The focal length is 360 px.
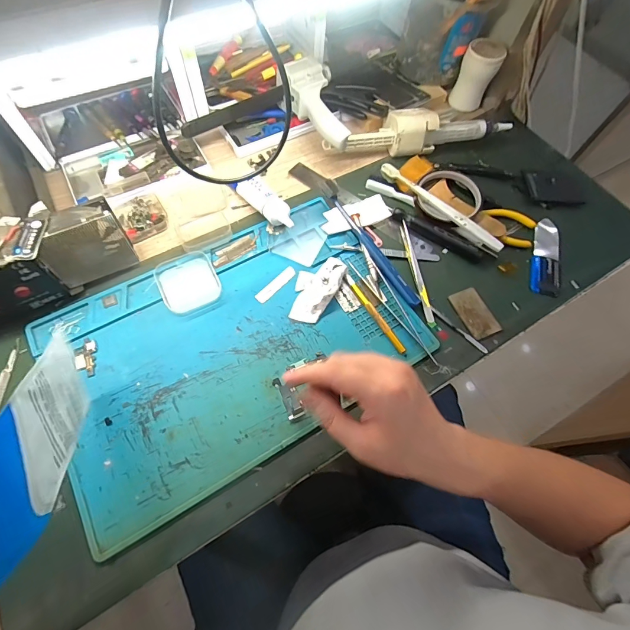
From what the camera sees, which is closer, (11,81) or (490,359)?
(11,81)

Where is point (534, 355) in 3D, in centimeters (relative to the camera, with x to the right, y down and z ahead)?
(78.7, 14.5, 129.9)

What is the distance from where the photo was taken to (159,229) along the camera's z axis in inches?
17.53

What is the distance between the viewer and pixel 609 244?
551 mm

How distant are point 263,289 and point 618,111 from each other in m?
1.215

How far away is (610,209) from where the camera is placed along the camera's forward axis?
516 mm

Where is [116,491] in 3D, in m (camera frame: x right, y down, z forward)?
(-0.180, 0.159, 0.320)

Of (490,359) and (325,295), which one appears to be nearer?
(325,295)

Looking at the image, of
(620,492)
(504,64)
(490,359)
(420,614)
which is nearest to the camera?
(420,614)

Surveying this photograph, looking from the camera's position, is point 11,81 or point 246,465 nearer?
point 246,465

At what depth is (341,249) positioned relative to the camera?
1.442 ft

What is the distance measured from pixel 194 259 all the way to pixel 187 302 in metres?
0.055

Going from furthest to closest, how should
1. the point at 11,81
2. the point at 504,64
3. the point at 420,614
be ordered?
1. the point at 504,64
2. the point at 11,81
3. the point at 420,614

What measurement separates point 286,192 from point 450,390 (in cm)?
46.8

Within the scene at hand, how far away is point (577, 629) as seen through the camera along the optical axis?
0.223 meters

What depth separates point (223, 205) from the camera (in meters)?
0.464

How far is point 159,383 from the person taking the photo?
1.193ft

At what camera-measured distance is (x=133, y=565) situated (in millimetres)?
302

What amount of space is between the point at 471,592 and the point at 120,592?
28.0 centimetres

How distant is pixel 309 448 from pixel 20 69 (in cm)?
51.2

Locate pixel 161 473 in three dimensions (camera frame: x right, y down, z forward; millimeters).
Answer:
(-142, 146, 328)

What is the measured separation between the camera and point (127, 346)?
0.377 m

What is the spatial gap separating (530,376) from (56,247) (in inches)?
57.80
